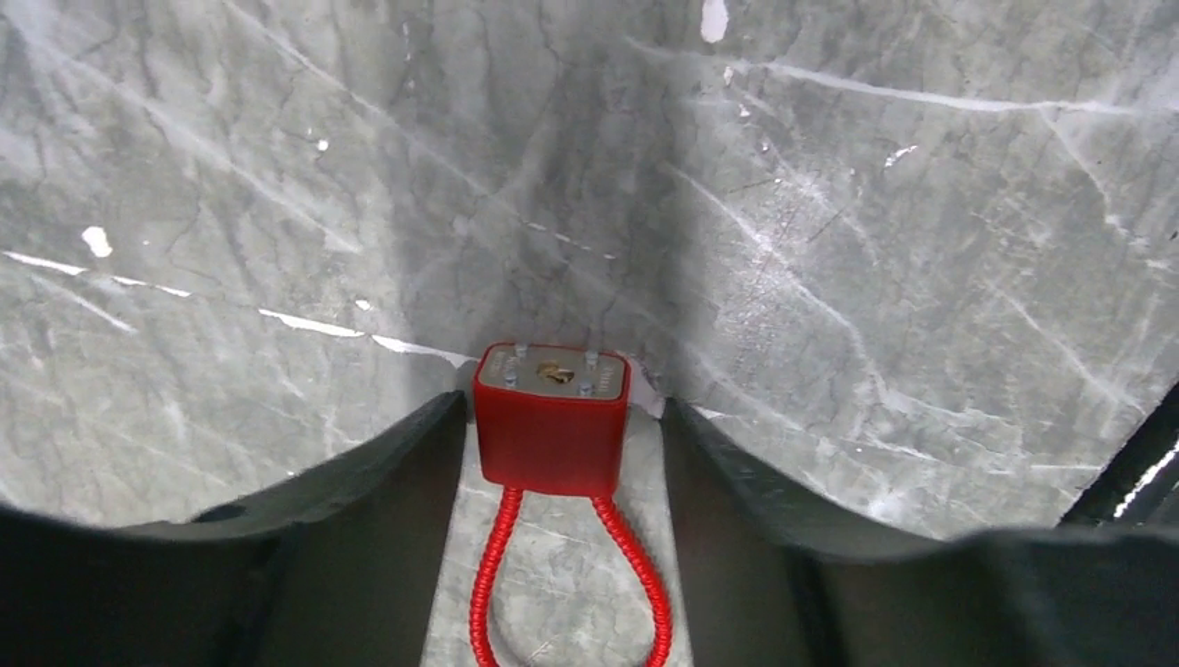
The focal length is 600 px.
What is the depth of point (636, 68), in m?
0.116
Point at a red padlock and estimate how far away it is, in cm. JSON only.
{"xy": [551, 388], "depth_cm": 13.3}
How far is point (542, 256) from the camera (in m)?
0.134
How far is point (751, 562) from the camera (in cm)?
6.8
